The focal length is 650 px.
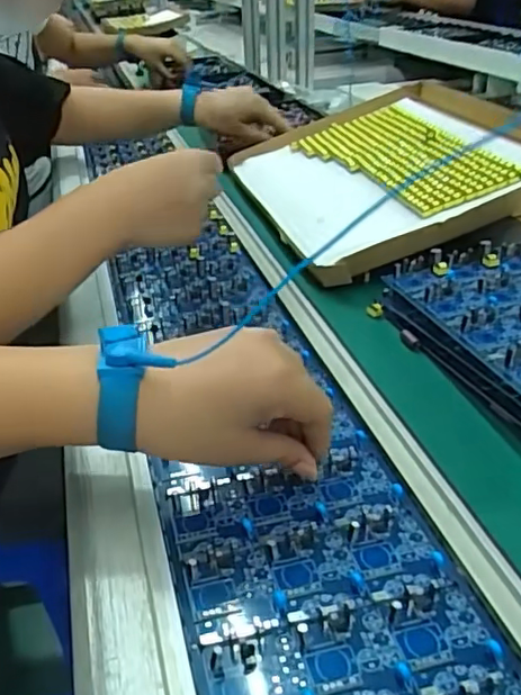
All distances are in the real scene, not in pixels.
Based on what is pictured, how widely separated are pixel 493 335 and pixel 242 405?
0.189 m

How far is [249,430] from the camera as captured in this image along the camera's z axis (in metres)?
0.338

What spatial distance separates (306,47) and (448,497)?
188.7 cm

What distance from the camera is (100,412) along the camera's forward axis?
326 mm

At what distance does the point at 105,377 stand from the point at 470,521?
202 mm

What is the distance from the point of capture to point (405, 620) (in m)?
0.306

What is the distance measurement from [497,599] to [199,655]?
0.469 ft

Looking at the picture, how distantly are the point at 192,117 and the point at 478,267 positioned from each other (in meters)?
0.495

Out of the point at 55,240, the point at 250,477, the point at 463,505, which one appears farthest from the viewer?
the point at 55,240

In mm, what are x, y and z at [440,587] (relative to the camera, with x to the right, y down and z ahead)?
(87, 118, 321)

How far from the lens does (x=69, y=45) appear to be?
4.519 feet

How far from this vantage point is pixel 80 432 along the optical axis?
0.334m

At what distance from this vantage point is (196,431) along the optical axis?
32.9cm

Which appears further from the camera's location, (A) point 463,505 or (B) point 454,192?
(B) point 454,192

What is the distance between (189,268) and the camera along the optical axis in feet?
2.093

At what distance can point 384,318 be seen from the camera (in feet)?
1.689

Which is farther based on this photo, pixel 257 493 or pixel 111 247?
pixel 111 247

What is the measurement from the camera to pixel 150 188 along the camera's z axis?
493mm

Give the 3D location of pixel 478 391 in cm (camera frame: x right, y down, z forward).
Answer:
(13.9, 2.9, 42.4)

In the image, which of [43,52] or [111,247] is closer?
[111,247]

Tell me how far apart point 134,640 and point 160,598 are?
0.032 metres

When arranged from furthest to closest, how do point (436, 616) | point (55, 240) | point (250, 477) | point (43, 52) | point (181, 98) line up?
point (43, 52) > point (181, 98) > point (55, 240) > point (250, 477) > point (436, 616)

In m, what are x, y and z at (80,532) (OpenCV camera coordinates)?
(-0.098, 0.101, 0.344)
